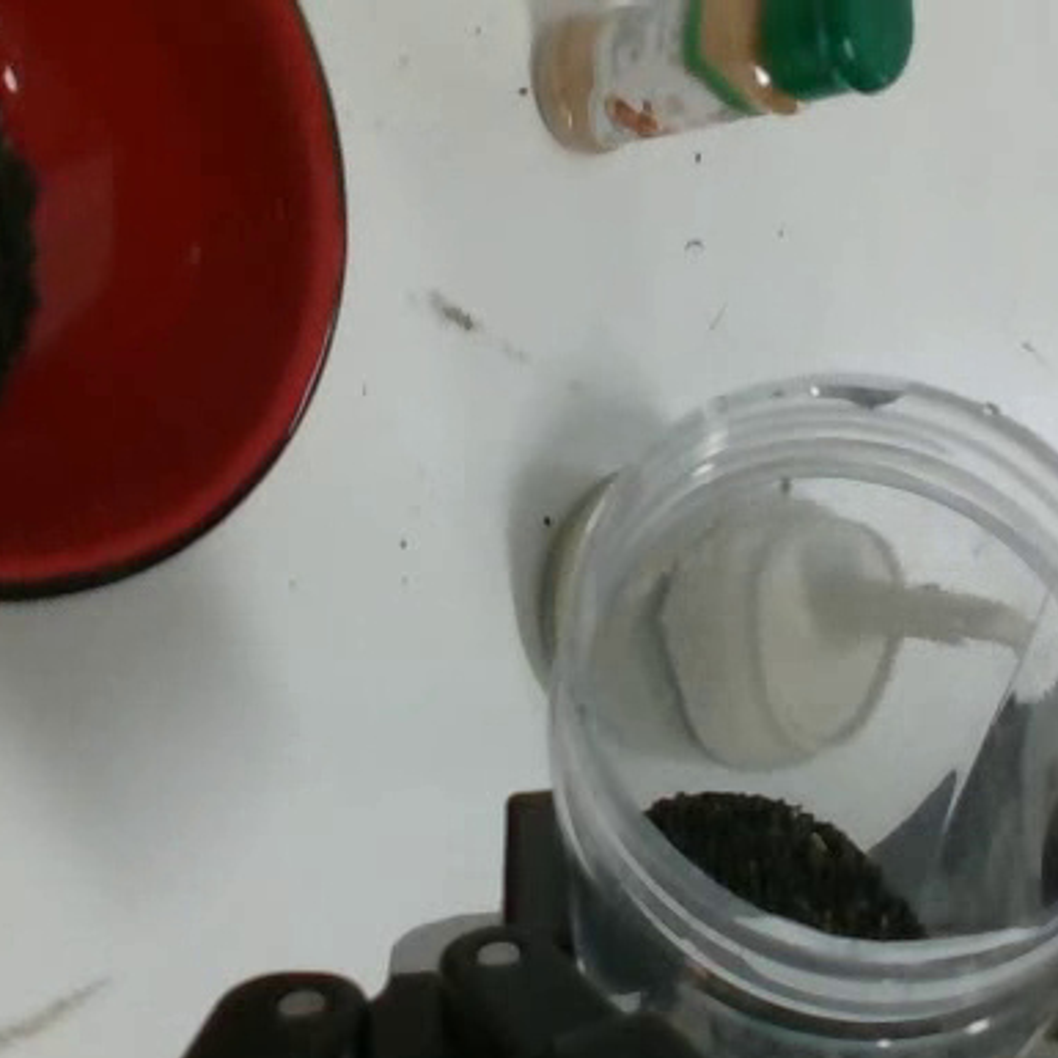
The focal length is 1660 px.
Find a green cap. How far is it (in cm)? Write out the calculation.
Pixel: (823, 48)
Endpoints: (759, 49), (910, 49)
Size in the image = 910 − 759 = 151 px
Physical size ≈ 3.8 cm
Depth = focal length × physical size ÷ size in the image = 1660 × 3.8 ÷ 151 = 41.8 cm
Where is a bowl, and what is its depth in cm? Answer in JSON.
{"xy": [171, 125], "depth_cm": 34.7}
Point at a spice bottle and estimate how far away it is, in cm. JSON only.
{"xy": [658, 67], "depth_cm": 44.0}
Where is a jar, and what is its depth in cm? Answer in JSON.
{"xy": [965, 564], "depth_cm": 18.8}
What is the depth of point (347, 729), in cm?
43.2
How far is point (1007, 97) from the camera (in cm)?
66.1
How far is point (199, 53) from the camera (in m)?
0.337
